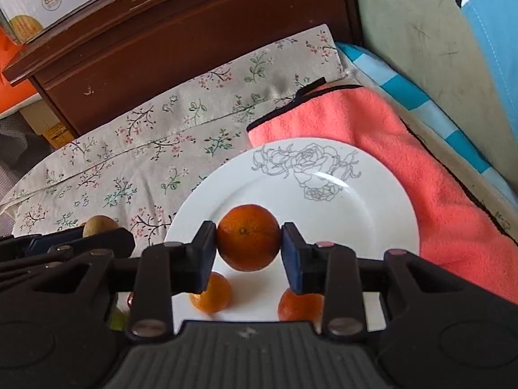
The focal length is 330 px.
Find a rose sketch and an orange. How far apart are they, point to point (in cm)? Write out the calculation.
Rose sketch: pixel (312, 159), depth: about 28.3 cm
Orange: pixel (250, 233), depth: about 13.2 cm
Gap in the image plane: about 6.1 cm
Depth gap = 28.3 - 13.2 = 15.1 cm
Total distance = sqrt(gap in the image plane^2 + depth gap^2) = sqrt(6.1^2 + 15.1^2) = 16.3 cm
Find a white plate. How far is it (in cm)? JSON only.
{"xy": [336, 192], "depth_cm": 26.0}
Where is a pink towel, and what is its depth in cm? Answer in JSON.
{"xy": [461, 238], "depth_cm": 17.8}
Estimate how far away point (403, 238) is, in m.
0.206
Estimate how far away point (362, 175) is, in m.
0.252
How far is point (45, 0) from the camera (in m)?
0.364
